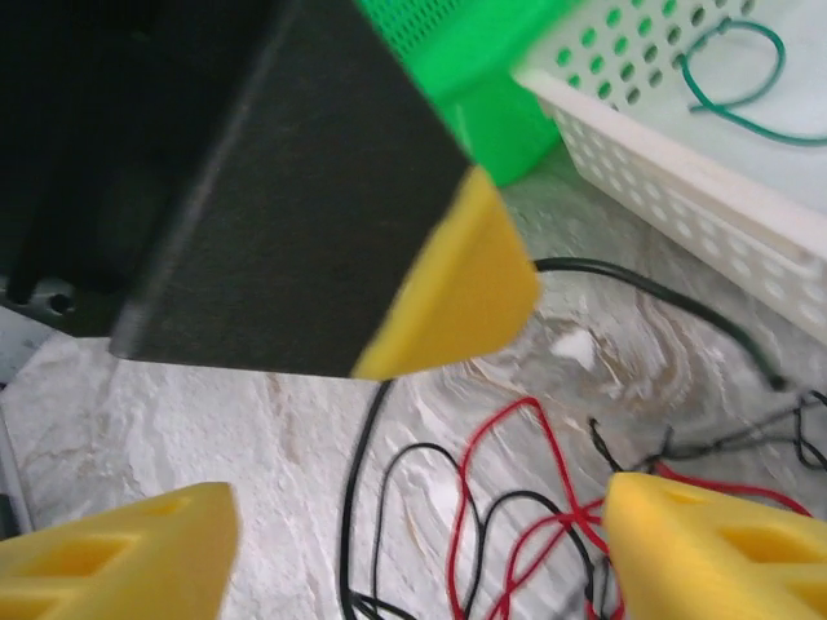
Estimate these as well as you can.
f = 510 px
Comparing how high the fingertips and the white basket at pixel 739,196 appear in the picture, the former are lower.
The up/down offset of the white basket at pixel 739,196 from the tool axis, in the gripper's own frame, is 1.6 inches up.
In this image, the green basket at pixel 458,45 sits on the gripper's right.
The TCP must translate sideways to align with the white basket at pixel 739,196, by 3.7 inches right.
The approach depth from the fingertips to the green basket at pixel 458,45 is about 16.3 inches.
